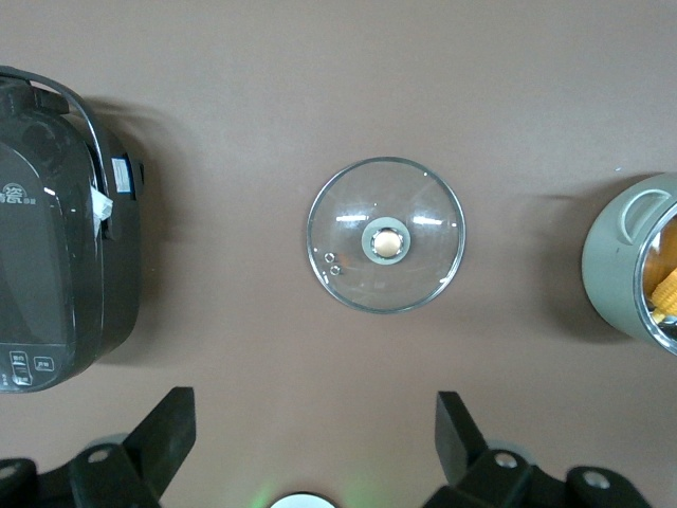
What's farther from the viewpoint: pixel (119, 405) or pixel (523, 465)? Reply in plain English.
Pixel (119, 405) is more distant.
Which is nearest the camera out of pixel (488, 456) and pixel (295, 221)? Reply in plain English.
Pixel (488, 456) sits closer.
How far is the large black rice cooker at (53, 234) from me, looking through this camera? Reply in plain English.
It's 0.446m away.
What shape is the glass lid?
round
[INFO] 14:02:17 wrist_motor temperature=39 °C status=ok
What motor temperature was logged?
39 °C
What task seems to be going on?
cooking
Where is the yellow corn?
in the pot
